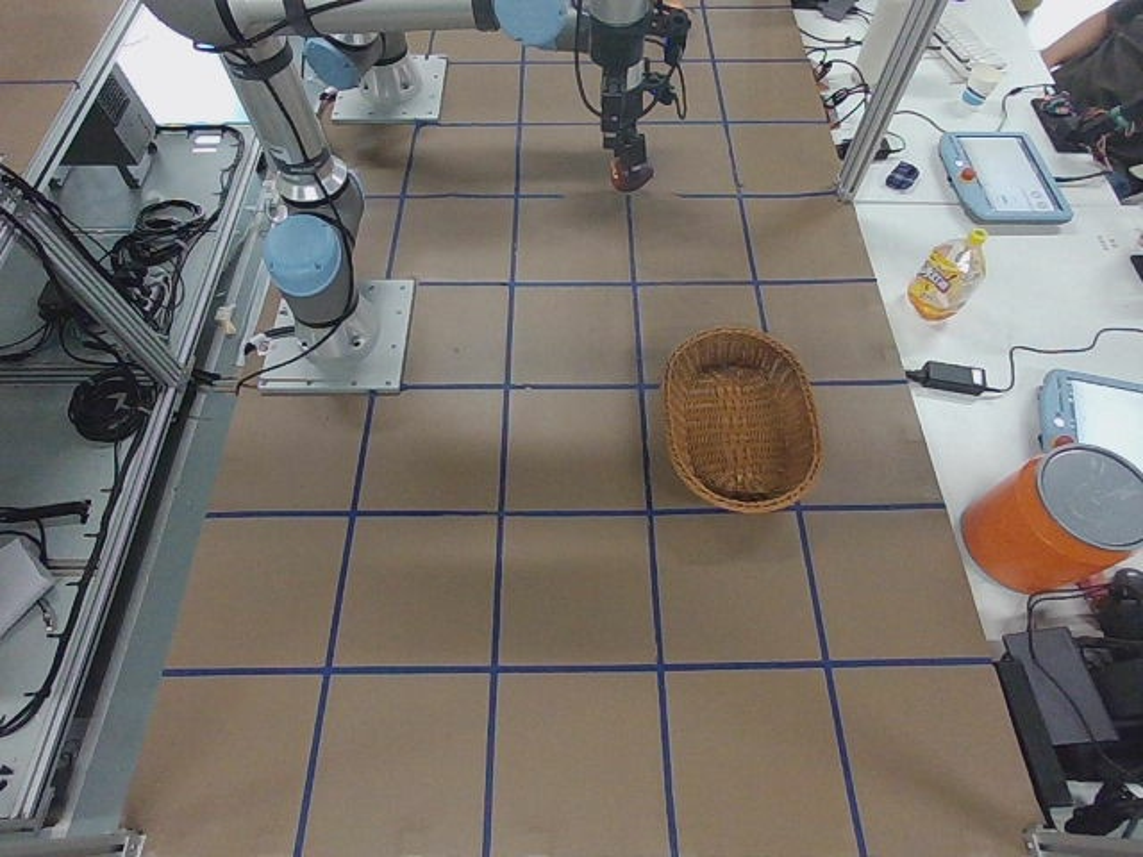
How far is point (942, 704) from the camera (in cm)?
91.8
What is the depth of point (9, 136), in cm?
148.8
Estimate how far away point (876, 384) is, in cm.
117.7
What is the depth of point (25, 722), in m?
1.511
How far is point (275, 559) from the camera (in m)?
1.028
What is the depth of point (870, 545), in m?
1.032
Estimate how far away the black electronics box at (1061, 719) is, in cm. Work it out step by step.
Endpoints: (1012, 732), (1110, 706)
True span ~ 13.4 cm
Apparent span = sqrt((1110 - 1012)**2 + (732 - 706)**2) = 101 px
Focal length ~ 660 px
Distance = focal length * true span / apparent span = 660 * 13.4 / 101 = 87.6 cm
